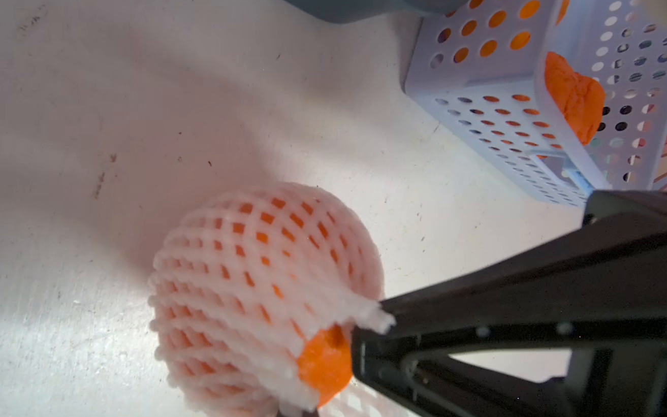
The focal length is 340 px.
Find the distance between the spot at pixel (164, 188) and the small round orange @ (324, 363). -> Going straight from the spot at pixel (164, 188) to the small round orange @ (324, 363) covers 9 centimetres.
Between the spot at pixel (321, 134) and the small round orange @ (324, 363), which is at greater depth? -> In this photo, of the spot at pixel (321, 134) and the small round orange @ (324, 363), the more distant one is the spot at pixel (321, 134).
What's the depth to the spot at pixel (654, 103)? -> The range from the camera to the spot at pixel (654, 103) is 34 centimetres.
